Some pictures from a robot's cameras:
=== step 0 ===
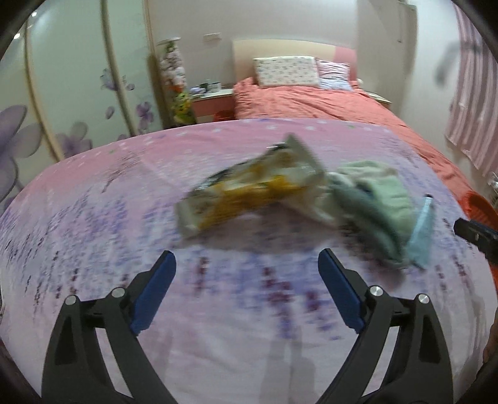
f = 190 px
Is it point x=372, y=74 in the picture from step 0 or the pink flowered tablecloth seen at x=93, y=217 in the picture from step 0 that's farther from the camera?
point x=372, y=74 in the picture from step 0
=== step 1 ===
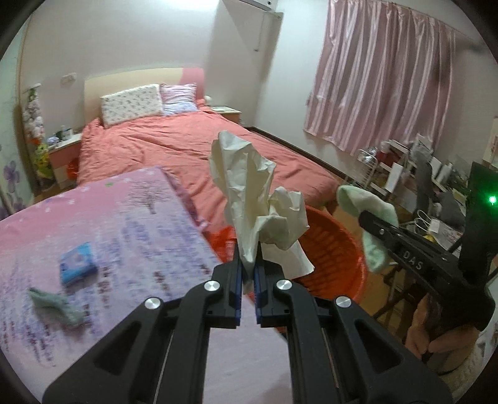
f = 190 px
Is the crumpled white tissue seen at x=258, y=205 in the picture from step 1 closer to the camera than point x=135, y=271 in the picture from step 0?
yes
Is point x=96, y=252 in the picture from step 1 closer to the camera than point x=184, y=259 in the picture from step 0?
no
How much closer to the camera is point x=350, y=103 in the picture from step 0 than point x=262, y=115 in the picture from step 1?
1526 mm
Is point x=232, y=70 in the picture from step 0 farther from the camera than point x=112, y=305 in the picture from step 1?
yes
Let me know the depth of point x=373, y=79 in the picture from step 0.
about 1708 mm
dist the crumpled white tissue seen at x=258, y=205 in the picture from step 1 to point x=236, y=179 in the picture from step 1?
about 20 mm
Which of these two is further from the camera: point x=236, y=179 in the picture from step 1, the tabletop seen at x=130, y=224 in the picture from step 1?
the tabletop seen at x=130, y=224 in the picture from step 1
